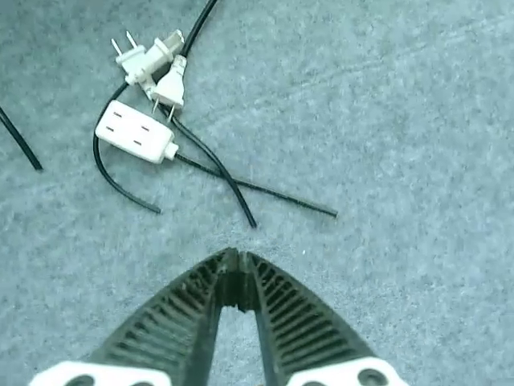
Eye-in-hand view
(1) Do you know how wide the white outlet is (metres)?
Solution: 0.030
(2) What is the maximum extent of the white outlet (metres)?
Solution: 0.057
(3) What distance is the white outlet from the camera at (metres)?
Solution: 0.262
